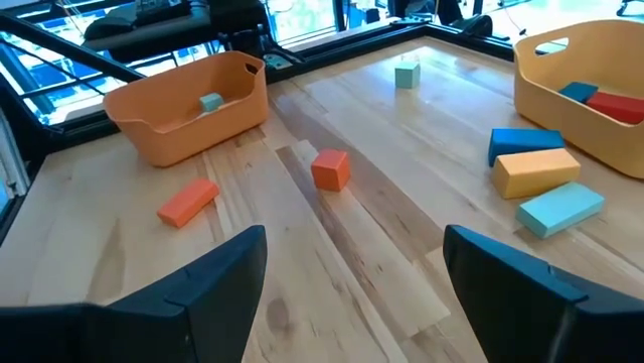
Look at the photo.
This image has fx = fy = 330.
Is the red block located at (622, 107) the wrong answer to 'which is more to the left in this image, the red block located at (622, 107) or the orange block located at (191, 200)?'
Yes
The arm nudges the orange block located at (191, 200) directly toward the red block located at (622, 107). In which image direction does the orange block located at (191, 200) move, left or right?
Right
